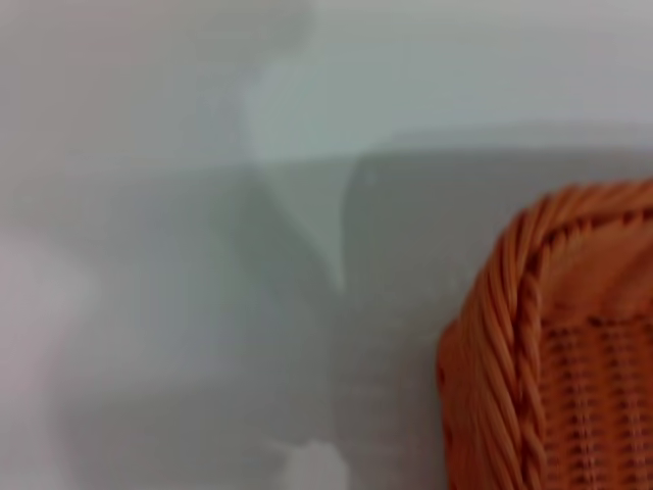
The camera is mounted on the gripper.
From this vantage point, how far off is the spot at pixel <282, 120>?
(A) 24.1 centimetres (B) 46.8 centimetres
A

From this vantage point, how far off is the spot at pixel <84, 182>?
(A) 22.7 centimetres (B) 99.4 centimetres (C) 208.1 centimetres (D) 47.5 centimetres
A

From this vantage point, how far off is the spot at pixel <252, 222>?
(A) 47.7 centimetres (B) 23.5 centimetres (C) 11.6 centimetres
B

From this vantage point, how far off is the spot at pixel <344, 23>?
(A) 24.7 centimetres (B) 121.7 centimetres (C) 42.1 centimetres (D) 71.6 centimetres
A

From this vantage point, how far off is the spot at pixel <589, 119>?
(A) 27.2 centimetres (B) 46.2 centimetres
A

